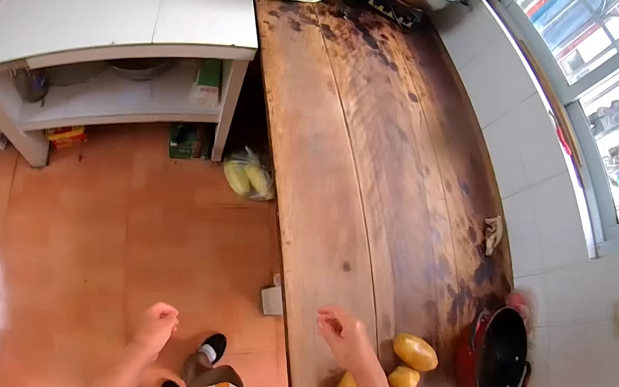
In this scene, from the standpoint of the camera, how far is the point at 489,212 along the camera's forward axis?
89.3cm

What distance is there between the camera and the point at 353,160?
729mm

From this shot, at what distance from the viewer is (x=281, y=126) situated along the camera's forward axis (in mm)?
692

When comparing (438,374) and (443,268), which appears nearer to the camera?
(438,374)

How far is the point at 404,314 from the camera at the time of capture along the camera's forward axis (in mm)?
651

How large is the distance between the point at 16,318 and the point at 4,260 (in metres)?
0.265

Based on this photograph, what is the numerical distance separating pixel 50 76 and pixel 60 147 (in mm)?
407

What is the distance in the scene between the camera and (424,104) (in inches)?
36.06

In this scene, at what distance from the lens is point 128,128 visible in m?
1.236

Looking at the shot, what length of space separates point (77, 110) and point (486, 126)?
1436mm

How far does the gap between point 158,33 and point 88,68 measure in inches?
19.12

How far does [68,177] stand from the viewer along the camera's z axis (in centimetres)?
112.2

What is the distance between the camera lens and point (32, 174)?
1047mm

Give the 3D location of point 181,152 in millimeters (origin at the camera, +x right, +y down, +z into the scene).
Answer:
(-511, -179, 1234)

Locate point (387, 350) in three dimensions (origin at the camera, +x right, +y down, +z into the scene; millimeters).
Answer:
(173, 312, 595)

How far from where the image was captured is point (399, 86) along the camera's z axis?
90.1 centimetres

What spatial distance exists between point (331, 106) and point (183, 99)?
0.579m

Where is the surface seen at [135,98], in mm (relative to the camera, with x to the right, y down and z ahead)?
(-595, -360, 992)

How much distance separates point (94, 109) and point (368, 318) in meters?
1.108
